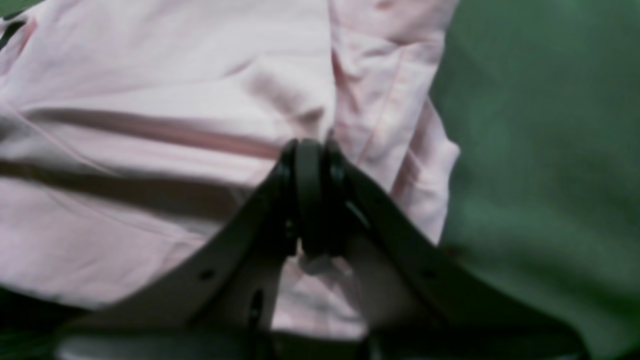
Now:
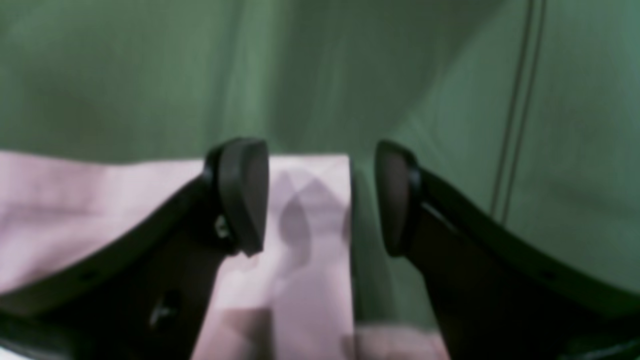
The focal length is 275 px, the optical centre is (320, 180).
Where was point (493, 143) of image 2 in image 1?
out of view
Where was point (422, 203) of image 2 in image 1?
on the gripper
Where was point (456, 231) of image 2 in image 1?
on the gripper
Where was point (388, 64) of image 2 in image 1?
out of view
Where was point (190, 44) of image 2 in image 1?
out of view
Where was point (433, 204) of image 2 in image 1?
on the gripper
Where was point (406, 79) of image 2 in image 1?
out of view
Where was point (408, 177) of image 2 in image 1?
on the gripper
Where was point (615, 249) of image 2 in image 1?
out of view
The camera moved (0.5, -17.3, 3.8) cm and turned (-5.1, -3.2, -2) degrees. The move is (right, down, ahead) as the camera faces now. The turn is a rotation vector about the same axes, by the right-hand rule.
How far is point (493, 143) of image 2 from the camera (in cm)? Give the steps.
In image 1: out of view, so can't triangulate
Estimated depth ~ 12.4 cm
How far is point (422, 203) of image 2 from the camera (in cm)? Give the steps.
In image 1: it moves with the camera, so can't triangulate
Estimated depth ~ 7.8 cm
